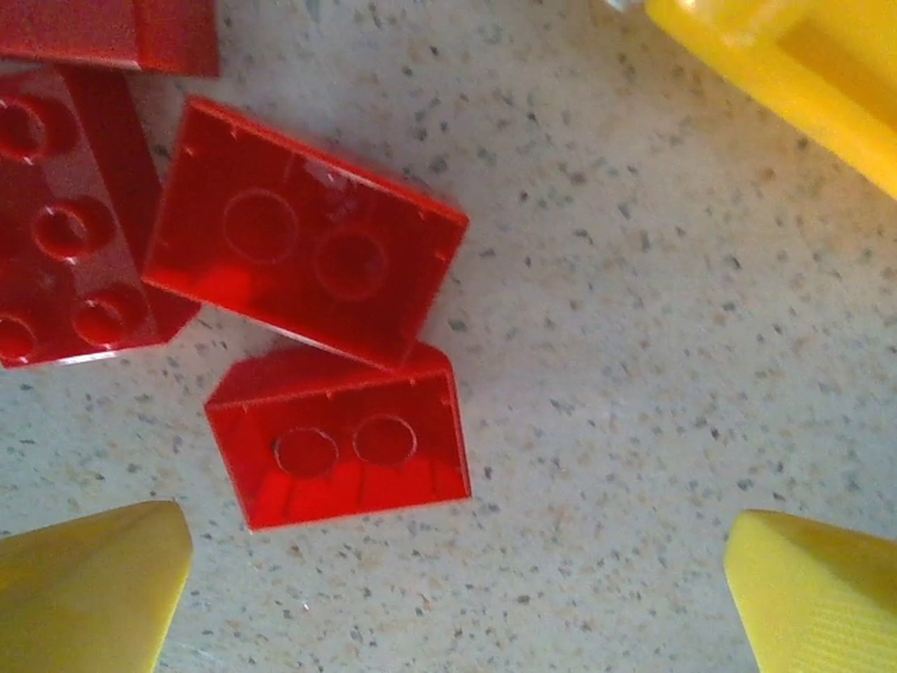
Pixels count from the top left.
If the small red plastic brick at (282, 234) and the small red lego at (79, 182) are sorted by x with reverse=True, which ends up last, the small red plastic brick at (282, 234) or the small red lego at (79, 182)?

the small red lego

Which side of the small red lego at (79, 182), left or right in the camera view, faces away from the small red plastic brick at (282, 234)?

left

